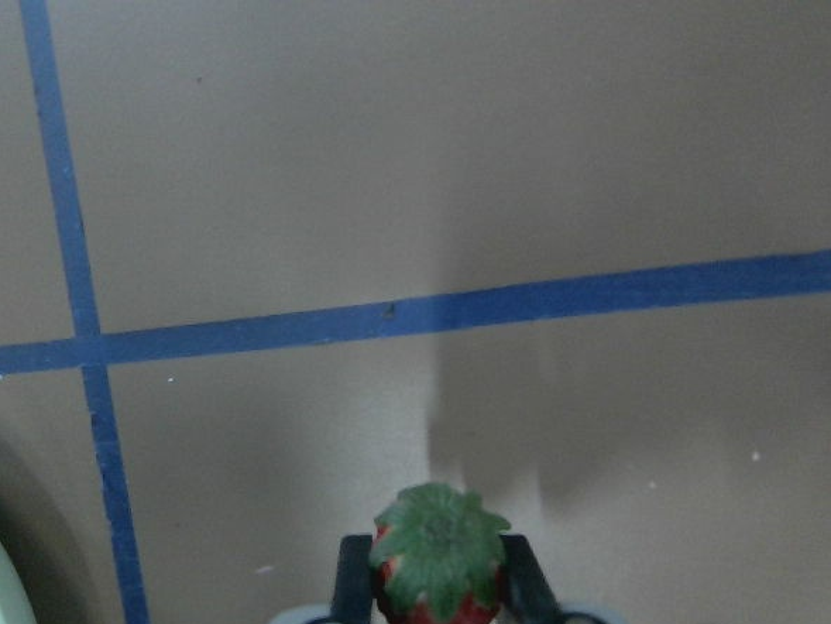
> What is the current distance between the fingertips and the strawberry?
27 millimetres
